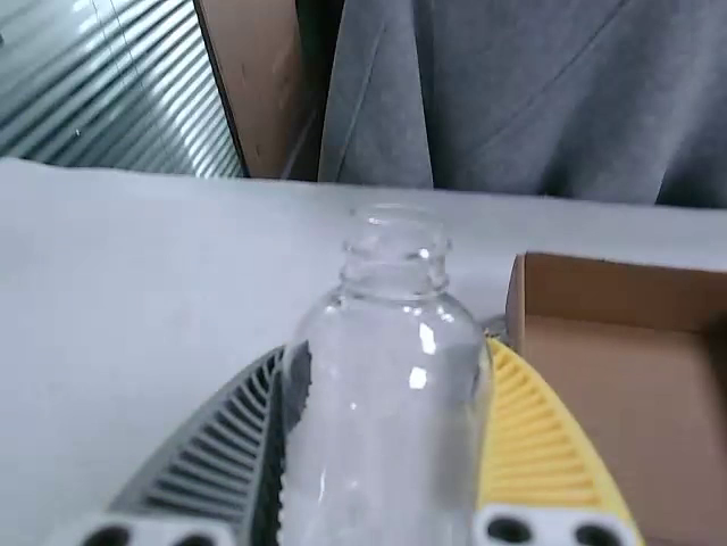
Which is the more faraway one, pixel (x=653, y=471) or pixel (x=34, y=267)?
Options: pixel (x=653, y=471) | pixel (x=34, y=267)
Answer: pixel (x=34, y=267)
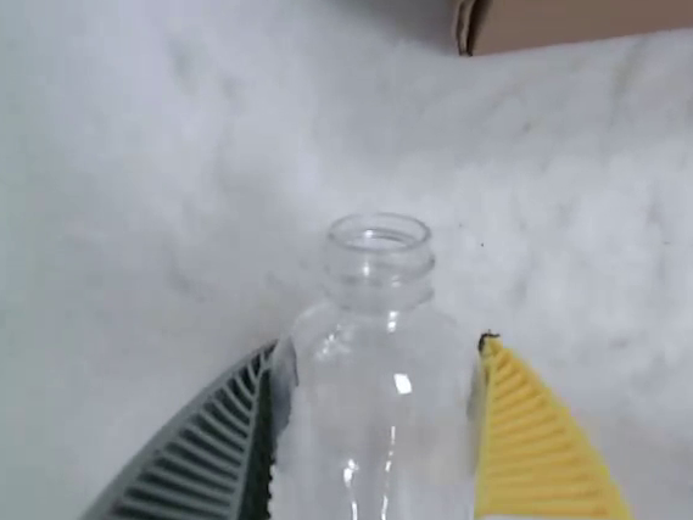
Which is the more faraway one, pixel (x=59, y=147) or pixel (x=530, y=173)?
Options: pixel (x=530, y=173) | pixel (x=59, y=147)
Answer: pixel (x=59, y=147)
